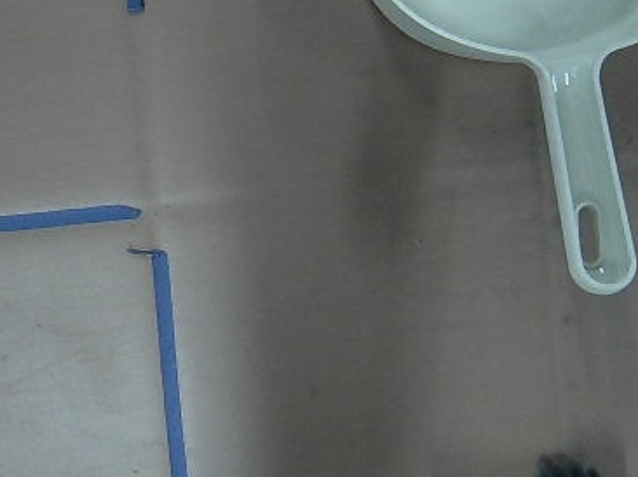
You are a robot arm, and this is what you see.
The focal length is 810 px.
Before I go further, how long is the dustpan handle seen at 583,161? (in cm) approx. 12.4 cm
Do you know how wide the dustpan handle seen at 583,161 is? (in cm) approx. 3.1 cm
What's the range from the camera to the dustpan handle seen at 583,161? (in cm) approx. 42.2 cm
